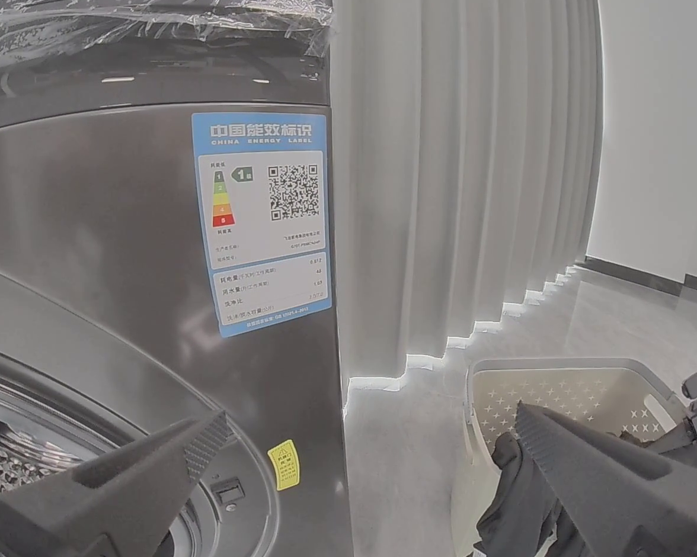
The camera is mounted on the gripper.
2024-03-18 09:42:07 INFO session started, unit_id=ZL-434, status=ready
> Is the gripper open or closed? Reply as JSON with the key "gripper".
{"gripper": "open"}
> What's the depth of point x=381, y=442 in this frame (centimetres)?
76.1
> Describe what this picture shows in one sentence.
A dark front-loading washing machine with a blue energy label stands beside a pale curtain and a light-coloured laundry basket holding dark clothes, with two gripper fingers in the foreground.
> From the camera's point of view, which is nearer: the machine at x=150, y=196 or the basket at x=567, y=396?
machine
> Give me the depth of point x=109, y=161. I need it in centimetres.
10.3
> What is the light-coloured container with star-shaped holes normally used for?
It is normally used for holding and carrying laundry.
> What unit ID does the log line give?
ZL-434
